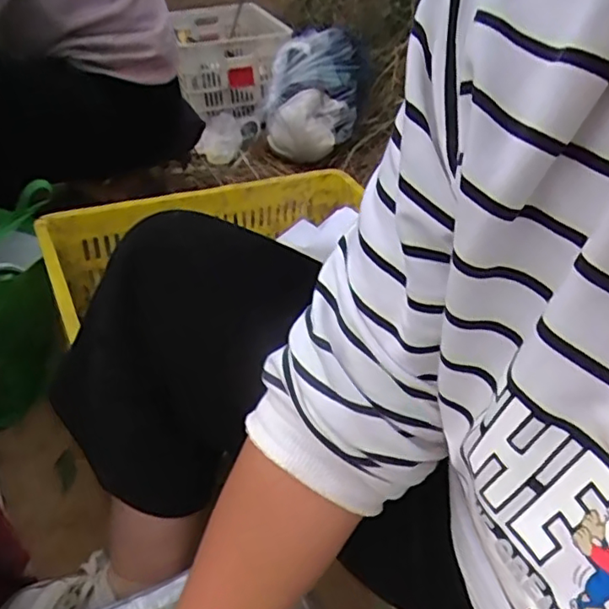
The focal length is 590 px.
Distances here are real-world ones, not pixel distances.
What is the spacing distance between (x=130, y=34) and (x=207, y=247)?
858 mm

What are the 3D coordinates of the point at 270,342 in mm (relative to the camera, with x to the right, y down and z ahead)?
(-30, 34, 518)

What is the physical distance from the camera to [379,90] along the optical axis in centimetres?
156.1

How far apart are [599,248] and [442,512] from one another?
0.238 meters

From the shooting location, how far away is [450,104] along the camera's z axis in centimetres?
22.9

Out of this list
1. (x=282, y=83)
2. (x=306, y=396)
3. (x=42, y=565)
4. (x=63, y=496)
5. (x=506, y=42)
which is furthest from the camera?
(x=282, y=83)

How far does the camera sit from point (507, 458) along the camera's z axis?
0.745 feet

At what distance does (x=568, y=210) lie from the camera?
0.683ft

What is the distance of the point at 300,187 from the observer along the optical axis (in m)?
1.005

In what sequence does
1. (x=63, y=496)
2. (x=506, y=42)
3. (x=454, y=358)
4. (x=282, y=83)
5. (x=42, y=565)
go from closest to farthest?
1. (x=506, y=42)
2. (x=454, y=358)
3. (x=42, y=565)
4. (x=63, y=496)
5. (x=282, y=83)

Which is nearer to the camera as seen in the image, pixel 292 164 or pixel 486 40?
pixel 486 40

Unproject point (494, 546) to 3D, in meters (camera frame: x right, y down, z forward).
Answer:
(0.078, 0.099, 0.240)

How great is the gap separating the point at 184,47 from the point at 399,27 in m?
0.625

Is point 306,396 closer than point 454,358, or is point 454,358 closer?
point 454,358

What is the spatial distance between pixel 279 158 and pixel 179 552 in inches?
48.35

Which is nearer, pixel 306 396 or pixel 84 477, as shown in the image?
pixel 306 396

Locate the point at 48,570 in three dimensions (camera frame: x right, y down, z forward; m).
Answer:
(-0.320, 0.332, 0.733)

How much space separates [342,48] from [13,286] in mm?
1109

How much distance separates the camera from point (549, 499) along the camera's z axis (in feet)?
0.733

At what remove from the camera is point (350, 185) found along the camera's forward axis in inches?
39.74

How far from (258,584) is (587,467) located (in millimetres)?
197

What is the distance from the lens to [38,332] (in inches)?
34.72

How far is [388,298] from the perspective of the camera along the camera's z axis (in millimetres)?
273
